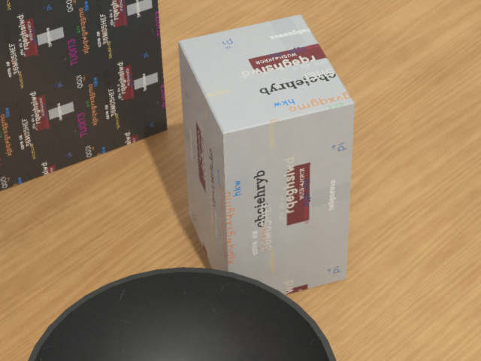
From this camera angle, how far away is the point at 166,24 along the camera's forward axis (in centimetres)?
89.5

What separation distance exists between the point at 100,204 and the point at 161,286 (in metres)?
0.123

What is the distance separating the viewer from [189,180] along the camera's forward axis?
0.741 m

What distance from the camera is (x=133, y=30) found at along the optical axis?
75.9 cm

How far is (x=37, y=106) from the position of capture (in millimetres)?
759

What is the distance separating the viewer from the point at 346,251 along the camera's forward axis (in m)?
0.716

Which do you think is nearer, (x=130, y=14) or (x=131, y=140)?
(x=130, y=14)

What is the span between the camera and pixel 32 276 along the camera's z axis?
0.738 metres

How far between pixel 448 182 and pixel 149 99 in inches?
6.95

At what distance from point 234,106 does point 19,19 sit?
14.1 cm

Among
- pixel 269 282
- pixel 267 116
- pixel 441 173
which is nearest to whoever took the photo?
pixel 267 116

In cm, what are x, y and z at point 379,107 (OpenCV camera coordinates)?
(8.3, -4.4, 83.2)

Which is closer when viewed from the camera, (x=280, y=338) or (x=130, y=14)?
(x=280, y=338)

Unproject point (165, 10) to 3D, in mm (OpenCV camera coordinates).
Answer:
(-49, -111, 906)

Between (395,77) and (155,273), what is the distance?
0.258 metres

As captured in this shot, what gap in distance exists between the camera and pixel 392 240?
752mm

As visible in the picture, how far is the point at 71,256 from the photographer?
2.452 feet
